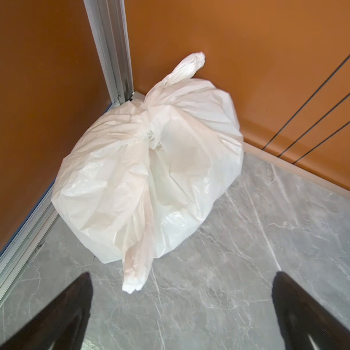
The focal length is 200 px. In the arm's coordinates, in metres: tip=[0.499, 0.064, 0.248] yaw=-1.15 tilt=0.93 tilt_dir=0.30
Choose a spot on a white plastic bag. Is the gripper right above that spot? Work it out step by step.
White plastic bag: at (153, 181)
Spot straight below the gripper: (161, 277)
Gap right in the picture ~ -0.021 m
Gap up in the picture ~ 0.103 m
Picture right, in the arm's axes = (cos(yaw), sin(yaw)) = (cos(-1.15), sin(-1.15)) = (0.408, -0.913)
Picture up, in the arm's axes = (-sin(yaw), cos(yaw)) = (0.913, 0.408)
Move = gap right * picture right + gap up * picture up = -0.021 * (0.408, -0.913) + 0.103 * (0.913, 0.408) = (0.085, 0.061) m
Goal = tip + move = (0.499, 0.064) + (0.085, 0.061) = (0.584, 0.125) m
Distance to move = sqrt(0.085**2 + 0.061**2) = 0.105 m
Lined up (within 0.02 m)? 0.105 >= 0.02, so no
